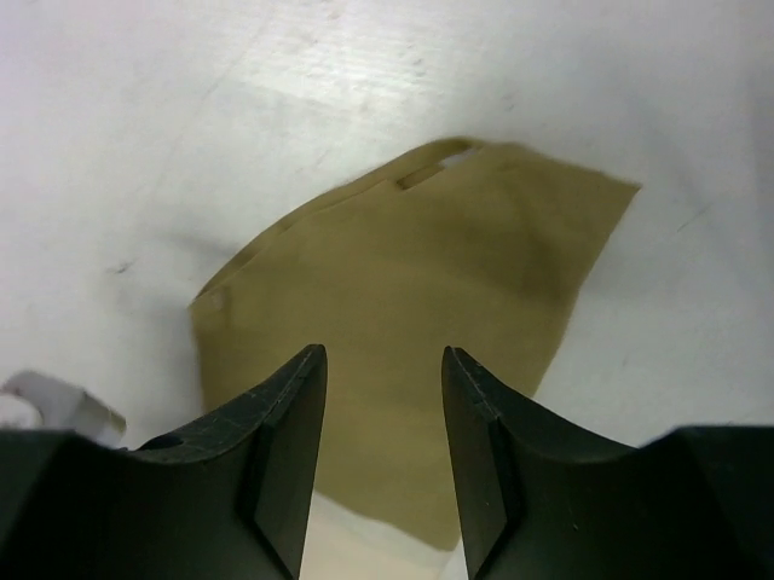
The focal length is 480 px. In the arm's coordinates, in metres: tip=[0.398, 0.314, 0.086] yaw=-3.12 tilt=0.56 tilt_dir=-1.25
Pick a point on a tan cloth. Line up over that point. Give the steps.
Tan cloth: pixel (411, 303)
Where the gripper would land: (408, 275)
Offset right in the picture ≈ 0.002 m
Offset up in the picture ≈ -0.014 m
Picture right, in the arm's axes = (cos(yaw), sin(yaw)) = (cos(-3.12), sin(-3.12)) = (-1.000, -0.022)
Picture up, in the arm's axes = (-sin(yaw), cos(yaw)) = (0.022, -1.000)
Move = offset right · picture right + offset up · picture up = 0.002 · (-1.000, -0.022) + (-0.014) · (0.022, -1.000) = (-0.002, 0.014) m
Goal = tip + move = (0.398, 0.314) + (-0.002, 0.014) = (0.396, 0.328) m
Distance to move = √((-0.002)² + 0.014²) = 0.014 m
Lined up before moving (within 0.02 m)? 0.014 < 0.02, so yes
